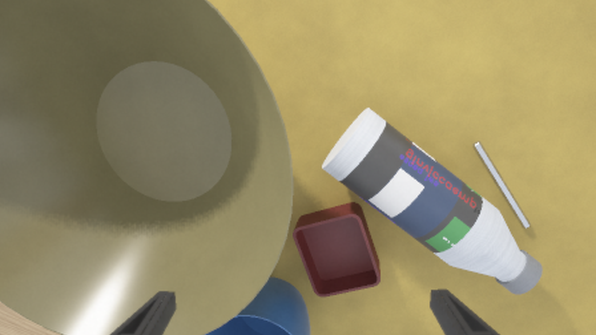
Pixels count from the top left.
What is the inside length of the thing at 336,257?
60 millimeters
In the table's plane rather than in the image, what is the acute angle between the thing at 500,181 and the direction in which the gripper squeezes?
55°
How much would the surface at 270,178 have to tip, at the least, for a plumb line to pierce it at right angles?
57°
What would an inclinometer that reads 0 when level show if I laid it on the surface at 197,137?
0°
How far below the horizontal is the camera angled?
70°
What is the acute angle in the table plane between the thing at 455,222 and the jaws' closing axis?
37°
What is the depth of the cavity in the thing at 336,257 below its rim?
21 millimeters
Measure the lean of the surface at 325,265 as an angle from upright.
89°
